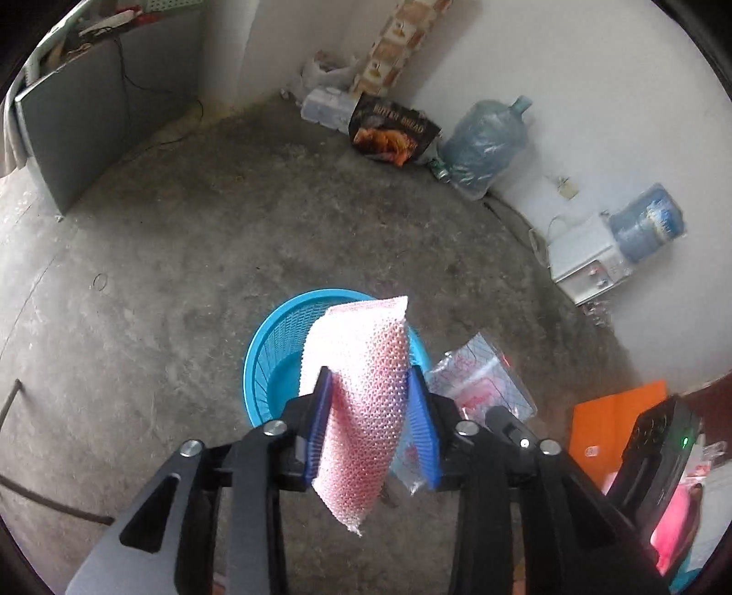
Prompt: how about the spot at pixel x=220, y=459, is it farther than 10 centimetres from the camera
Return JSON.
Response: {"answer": false}

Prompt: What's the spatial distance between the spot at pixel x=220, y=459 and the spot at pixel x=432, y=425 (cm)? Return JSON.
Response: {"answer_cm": 6.7}

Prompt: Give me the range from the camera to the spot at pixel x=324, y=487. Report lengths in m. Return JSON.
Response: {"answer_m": 0.118}

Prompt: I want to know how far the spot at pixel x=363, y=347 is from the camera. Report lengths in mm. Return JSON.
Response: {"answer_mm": 123}

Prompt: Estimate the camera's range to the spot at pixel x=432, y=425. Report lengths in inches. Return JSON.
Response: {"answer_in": 3.2}

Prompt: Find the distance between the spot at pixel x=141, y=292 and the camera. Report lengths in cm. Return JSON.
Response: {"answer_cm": 44.1}

